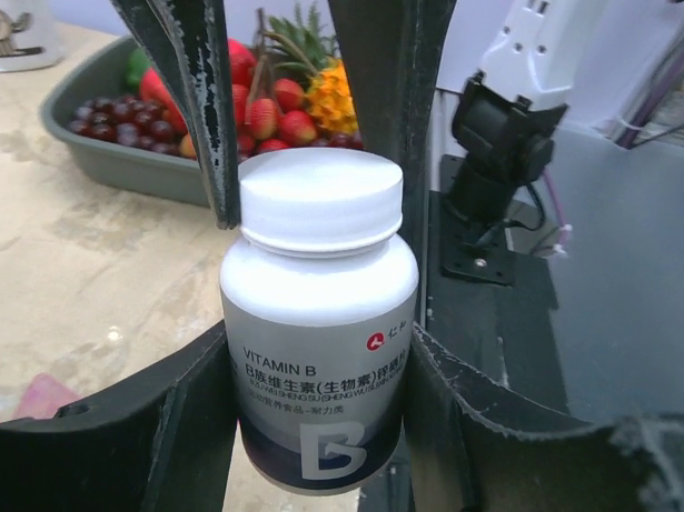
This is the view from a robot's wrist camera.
From where this photo was taken, how far away is the point at x=383, y=217?
91 mm
Quick sanity check: the point at x=35, y=310 more than 200 mm out from the camera? Write 1 for yes and 0 for no.
1
Let me know the depth of the point at x=463, y=138.
390 mm
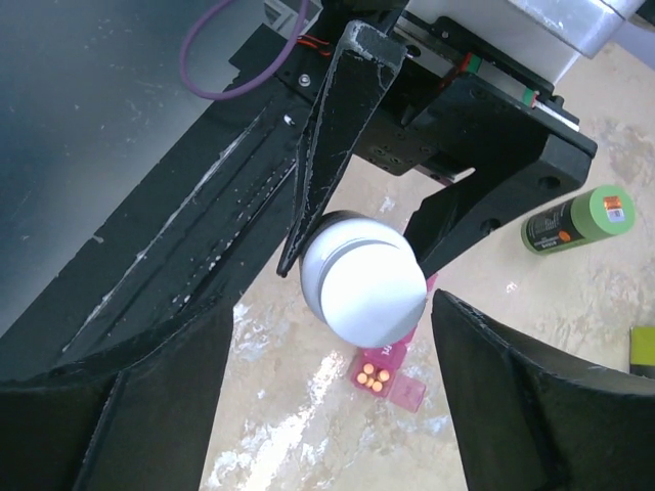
From where this photo was taken, how far away is the point at x=158, y=254?
394 mm
Quick sanity check: the point at x=115, y=116 more than 300 mm out from the camera? Write 1 for yes and 0 for no.
1
Let me know the depth of the point at x=463, y=226.
174 mm
